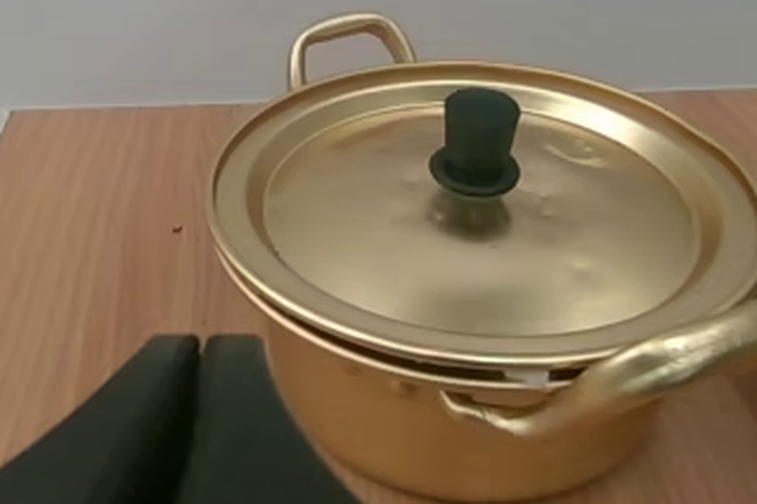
[request] When the gold lid is dragged toward the photo's centre, which side of it trails, left or right?
[A] right
[B] left
[reply] [A] right
[request] Would a gripper entering from the right border of the photo reach the gold lid sooner than one entering from the left border?
[A] no
[B] yes
[reply] [B] yes
